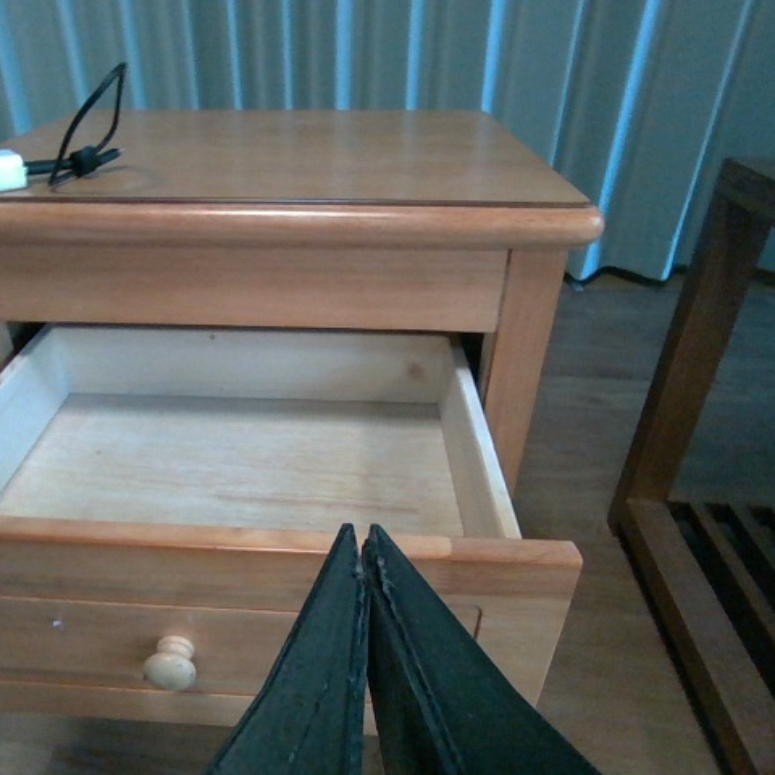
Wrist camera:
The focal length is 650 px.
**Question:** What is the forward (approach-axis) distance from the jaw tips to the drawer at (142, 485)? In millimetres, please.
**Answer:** 305

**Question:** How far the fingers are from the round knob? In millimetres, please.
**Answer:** 239

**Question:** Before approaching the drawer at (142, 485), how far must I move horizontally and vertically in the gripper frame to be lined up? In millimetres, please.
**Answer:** left by 121; down by 228

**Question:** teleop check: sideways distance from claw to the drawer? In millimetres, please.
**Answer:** left by 121

